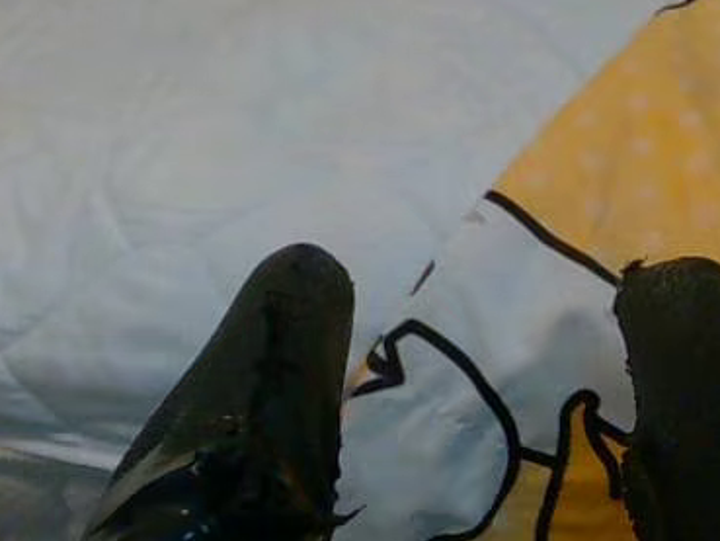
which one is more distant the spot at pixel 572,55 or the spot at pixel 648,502 the spot at pixel 572,55
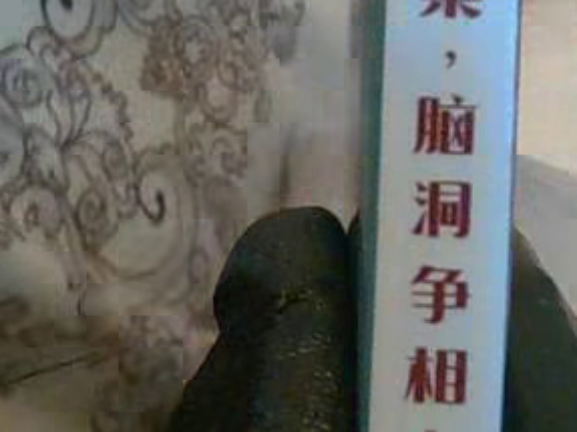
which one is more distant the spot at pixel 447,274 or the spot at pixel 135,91 the spot at pixel 135,91
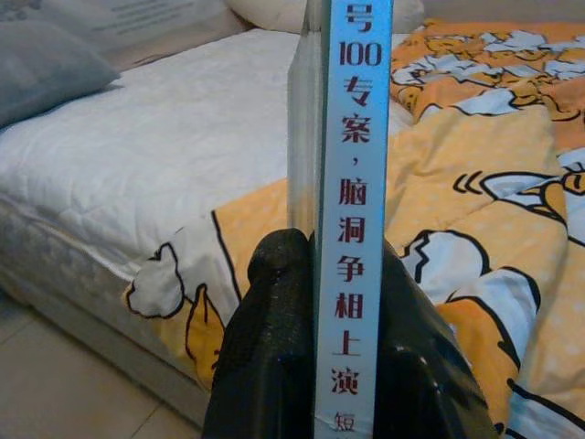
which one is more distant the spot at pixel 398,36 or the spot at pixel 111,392 the spot at pixel 398,36
